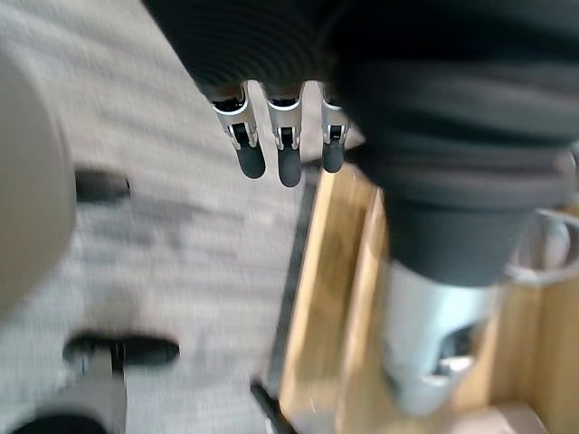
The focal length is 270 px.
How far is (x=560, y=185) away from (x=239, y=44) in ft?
0.286

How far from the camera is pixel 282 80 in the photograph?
0.070m

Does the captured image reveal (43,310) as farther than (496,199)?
Yes

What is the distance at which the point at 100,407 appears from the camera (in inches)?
11.80

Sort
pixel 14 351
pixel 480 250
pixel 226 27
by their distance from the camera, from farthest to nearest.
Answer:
1. pixel 14 351
2. pixel 480 250
3. pixel 226 27

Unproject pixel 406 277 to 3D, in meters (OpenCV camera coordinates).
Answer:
(0.044, 0.022, 0.110)

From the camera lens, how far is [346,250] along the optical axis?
0.616m

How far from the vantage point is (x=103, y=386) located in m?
0.374

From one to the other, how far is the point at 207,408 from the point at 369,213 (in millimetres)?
549

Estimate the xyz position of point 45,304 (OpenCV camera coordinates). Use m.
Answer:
(-0.424, 0.137, 0.453)

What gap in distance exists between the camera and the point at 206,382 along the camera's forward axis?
596 millimetres

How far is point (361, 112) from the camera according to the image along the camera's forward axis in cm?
6.5

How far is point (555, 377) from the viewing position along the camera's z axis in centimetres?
37.0

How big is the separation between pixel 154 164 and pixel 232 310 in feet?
1.158

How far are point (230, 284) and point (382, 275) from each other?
0.349m

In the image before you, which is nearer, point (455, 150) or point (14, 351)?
point (455, 150)

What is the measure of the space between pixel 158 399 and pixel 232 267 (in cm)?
29.7

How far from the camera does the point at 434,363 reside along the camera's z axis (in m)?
0.163

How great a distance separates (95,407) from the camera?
294mm

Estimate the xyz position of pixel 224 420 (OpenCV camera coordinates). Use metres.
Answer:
(-0.168, 0.452, 0.620)

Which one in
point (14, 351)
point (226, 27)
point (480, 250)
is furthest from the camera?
point (14, 351)

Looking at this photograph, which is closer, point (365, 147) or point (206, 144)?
point (365, 147)

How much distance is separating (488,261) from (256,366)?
0.679 metres
